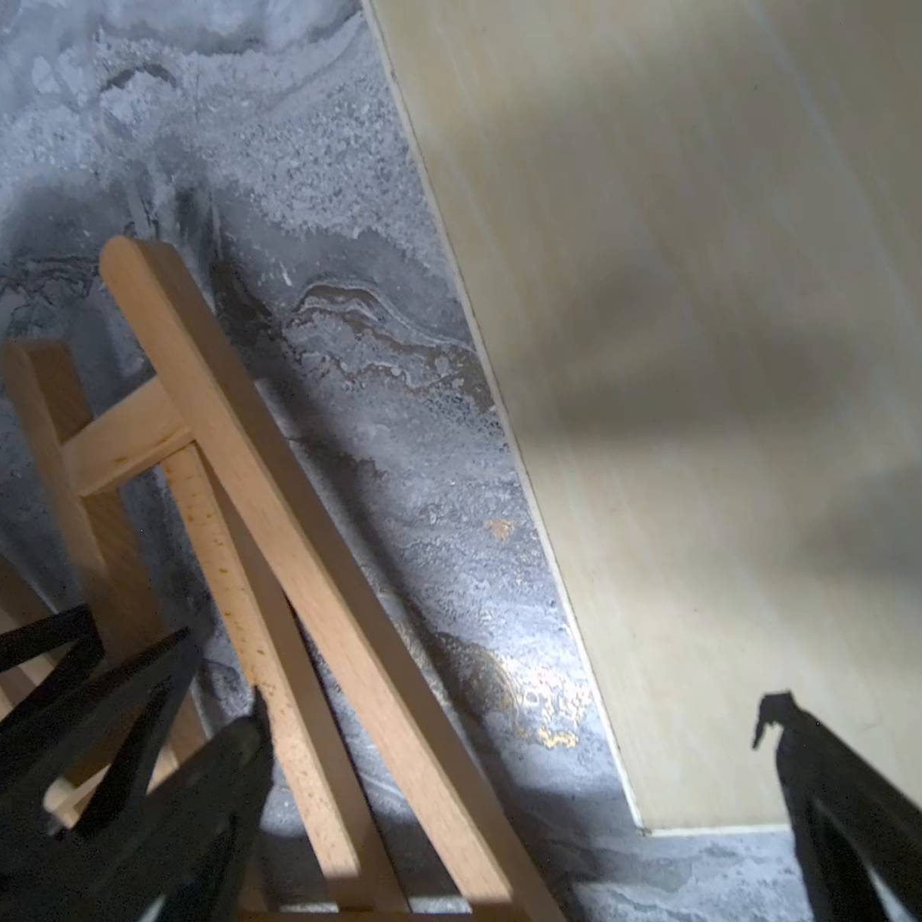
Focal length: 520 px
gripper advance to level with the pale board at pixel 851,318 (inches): 2.3
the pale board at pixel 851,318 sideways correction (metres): right 0.075
